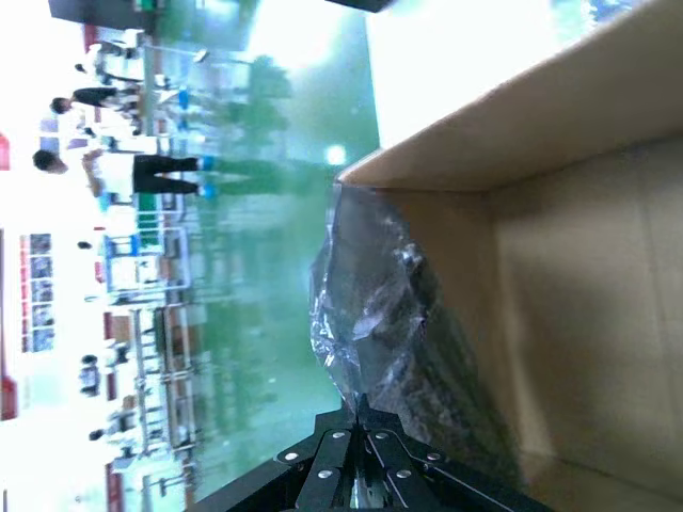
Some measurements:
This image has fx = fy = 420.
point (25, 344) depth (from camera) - 5957 mm
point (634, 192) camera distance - 276 mm
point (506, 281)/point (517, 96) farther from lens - Point (506, 281)
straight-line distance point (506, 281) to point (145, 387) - 6188 mm
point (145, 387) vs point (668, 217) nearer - Point (668, 217)
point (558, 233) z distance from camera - 324 mm
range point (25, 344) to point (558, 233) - 7442 mm
